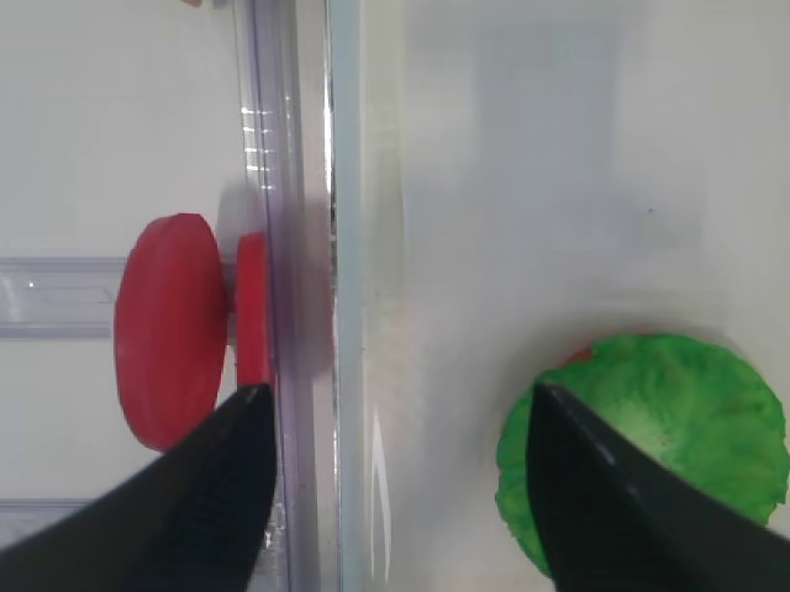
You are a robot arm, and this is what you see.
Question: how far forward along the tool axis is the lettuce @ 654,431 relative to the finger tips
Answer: 99mm

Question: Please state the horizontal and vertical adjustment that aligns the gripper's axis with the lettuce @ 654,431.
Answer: Right by 103mm, down by 79mm

